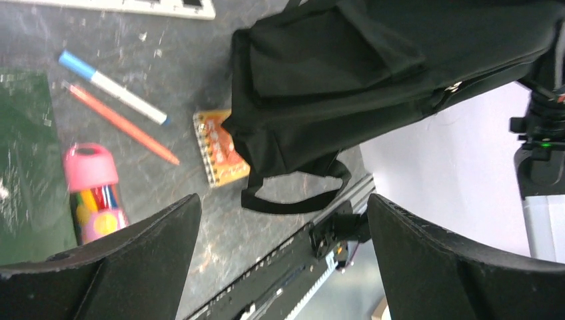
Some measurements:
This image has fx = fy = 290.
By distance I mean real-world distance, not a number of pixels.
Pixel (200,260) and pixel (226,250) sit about 4.5 centimetres from each other.
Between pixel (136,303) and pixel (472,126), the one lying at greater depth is pixel (472,126).
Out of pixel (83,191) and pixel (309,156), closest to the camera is pixel (83,191).
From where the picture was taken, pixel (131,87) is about 33.8 centimetres away.
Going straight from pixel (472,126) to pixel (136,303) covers 84.1 centimetres.
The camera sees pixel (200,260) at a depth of 38.1 centimetres.
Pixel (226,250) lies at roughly 41.8 centimetres from the camera.
